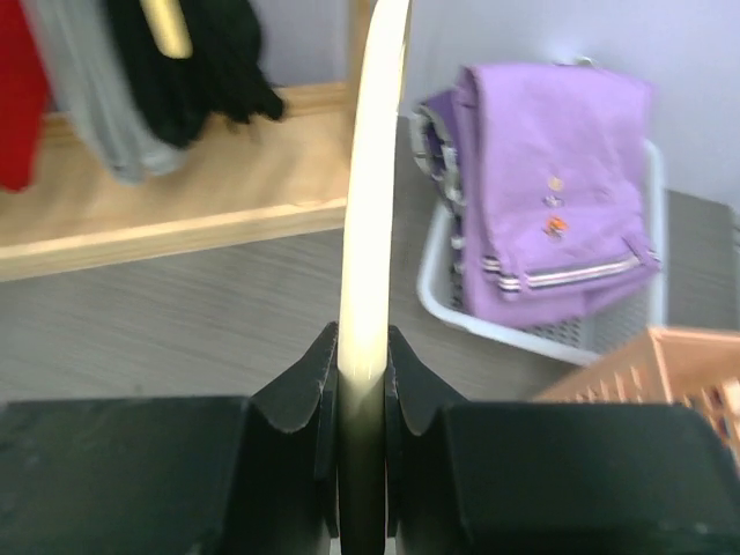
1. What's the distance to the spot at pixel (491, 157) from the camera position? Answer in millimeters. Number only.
453
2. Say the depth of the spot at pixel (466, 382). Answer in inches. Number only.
21.7
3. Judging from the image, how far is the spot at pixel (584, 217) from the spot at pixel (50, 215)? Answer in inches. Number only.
27.5
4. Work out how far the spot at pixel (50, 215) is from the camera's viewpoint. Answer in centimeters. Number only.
62.1
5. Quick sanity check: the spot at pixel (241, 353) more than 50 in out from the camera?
No.
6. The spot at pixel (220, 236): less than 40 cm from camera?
No.
